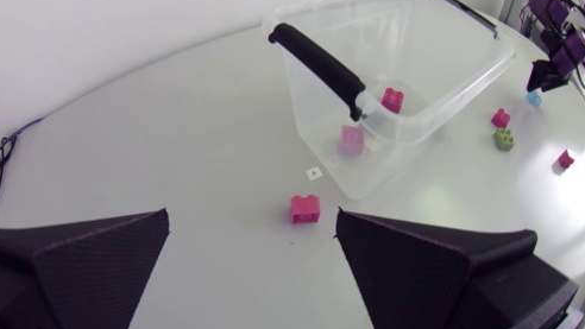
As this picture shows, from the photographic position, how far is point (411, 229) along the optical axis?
68 millimetres

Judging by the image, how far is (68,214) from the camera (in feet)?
0.99

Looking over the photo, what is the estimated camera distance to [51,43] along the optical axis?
1.047 feet

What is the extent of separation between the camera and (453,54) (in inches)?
13.07

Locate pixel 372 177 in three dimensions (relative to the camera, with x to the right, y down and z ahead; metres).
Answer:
(0.106, 0.018, 0.343)

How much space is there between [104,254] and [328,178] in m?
0.30

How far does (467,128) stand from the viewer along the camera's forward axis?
0.39 metres

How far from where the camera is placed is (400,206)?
322mm

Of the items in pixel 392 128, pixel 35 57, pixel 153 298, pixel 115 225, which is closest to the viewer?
pixel 115 225

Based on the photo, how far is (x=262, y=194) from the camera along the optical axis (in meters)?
0.33

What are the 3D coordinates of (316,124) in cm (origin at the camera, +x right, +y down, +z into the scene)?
(3.6, -5.8, 38.7)

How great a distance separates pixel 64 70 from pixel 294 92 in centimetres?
47.3

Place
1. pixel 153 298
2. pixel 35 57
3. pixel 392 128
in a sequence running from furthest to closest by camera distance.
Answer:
pixel 35 57, pixel 153 298, pixel 392 128

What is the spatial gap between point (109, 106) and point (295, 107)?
1.176 feet

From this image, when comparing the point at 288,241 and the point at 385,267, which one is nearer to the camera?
the point at 385,267

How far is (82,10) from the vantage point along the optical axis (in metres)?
0.32

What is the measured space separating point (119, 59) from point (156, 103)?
161mm

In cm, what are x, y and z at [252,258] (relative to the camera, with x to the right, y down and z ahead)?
(-4.2, 10.7, 29.0)

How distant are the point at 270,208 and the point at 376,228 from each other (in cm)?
24.8

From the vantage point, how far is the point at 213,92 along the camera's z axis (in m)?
0.43

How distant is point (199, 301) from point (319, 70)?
0.26 meters

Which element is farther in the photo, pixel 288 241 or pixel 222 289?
pixel 288 241

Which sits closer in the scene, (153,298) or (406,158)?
(153,298)
